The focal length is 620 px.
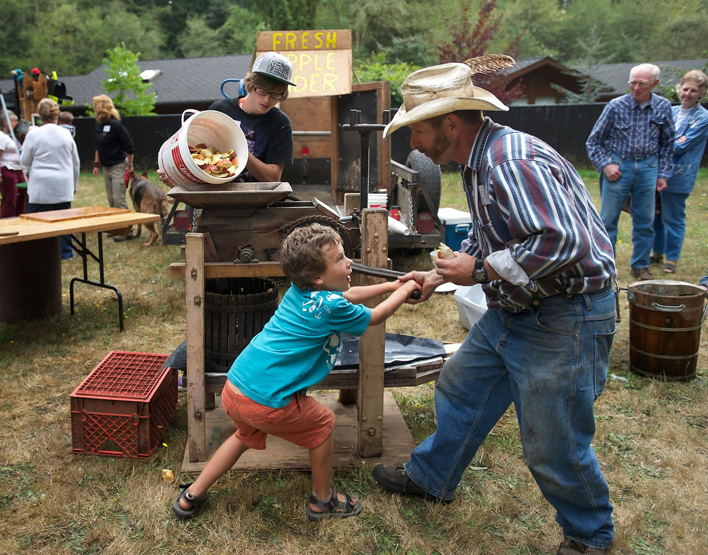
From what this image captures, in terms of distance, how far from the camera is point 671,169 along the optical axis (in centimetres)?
645

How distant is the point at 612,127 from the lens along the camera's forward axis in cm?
637

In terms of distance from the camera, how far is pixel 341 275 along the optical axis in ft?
8.41

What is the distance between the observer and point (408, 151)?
16469 millimetres

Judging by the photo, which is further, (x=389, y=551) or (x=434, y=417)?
(x=434, y=417)

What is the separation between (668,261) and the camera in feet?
22.9

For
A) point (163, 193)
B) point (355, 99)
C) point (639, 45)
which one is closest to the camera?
point (355, 99)

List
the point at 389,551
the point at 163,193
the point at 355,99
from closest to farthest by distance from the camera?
the point at 389,551
the point at 355,99
the point at 163,193

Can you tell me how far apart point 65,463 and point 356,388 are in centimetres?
162

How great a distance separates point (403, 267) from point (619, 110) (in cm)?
297

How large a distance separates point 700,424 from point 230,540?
2929mm

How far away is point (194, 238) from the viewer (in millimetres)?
2951

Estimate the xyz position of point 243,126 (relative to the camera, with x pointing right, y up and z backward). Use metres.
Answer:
(-0.67, 0.91, -3.73)

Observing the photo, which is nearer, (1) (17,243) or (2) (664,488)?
(2) (664,488)

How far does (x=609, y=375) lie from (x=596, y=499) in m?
2.33

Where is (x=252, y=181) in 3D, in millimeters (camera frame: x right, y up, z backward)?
(-625, 591, -3801)

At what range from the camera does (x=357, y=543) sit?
2699 mm

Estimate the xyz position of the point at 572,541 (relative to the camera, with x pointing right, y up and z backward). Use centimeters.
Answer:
(89, -108, -252)

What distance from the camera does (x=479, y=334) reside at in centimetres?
267

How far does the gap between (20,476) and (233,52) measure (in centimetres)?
5143

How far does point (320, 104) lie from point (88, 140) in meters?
13.8

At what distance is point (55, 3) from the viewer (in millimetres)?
47688

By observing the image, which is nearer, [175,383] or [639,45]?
[175,383]
